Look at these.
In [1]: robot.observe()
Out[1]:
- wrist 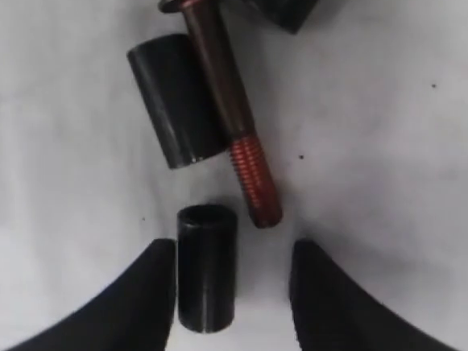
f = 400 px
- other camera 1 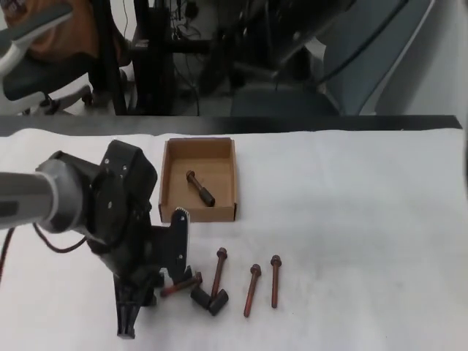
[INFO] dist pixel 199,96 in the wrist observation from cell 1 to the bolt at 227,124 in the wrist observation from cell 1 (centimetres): 1.1
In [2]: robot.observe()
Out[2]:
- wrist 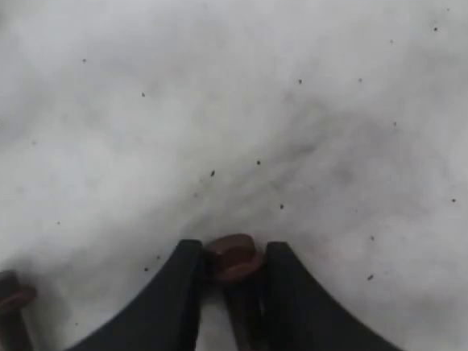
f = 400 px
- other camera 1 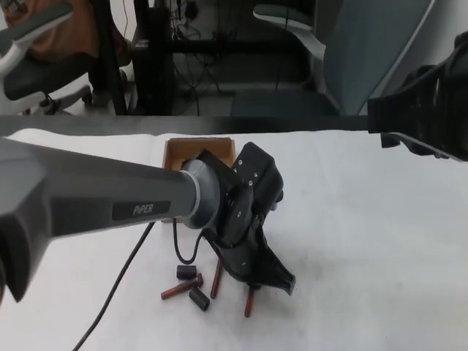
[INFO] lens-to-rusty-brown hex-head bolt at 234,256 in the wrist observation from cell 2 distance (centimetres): 10.7
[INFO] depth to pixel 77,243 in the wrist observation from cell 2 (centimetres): 12.2
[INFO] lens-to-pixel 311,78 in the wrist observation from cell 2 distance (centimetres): 12.8
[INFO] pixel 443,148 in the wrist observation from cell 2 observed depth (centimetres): 13.3
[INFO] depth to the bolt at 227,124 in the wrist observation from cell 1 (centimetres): 10.6
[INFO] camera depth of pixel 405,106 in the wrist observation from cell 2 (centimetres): 13.1
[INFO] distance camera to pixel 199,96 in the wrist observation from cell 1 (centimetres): 10.4
